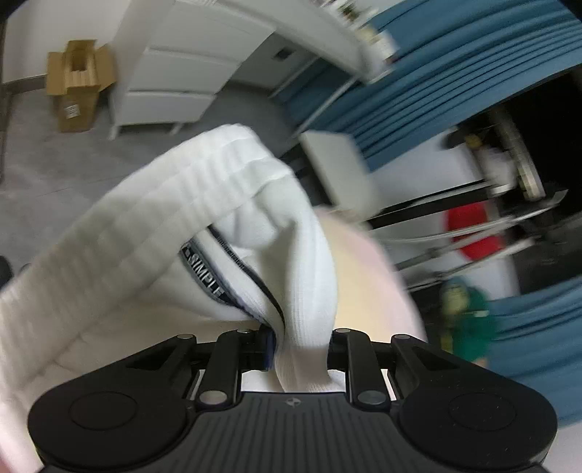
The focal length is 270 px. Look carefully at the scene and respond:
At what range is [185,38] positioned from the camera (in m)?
0.555

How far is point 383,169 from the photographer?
1583 millimetres

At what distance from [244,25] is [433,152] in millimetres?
1240

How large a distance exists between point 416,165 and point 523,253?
876 mm

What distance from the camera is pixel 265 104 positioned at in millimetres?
1642

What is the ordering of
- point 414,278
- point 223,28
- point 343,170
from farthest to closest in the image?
point 414,278
point 343,170
point 223,28

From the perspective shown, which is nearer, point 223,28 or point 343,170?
point 223,28

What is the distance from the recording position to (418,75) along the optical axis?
3.781 ft

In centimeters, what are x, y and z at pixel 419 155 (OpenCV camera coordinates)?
(74.5, -58.3, 142.6)

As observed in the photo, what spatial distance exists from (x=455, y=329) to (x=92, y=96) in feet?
6.007

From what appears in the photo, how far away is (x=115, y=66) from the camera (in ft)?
2.145

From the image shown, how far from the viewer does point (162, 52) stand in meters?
0.567

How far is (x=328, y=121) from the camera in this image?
1.566 m

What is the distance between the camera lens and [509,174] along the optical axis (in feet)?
4.801

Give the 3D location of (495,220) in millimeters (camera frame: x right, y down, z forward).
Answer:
(761, -125, 820)

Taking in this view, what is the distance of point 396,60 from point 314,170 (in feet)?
3.225

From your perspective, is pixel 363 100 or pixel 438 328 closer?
pixel 438 328
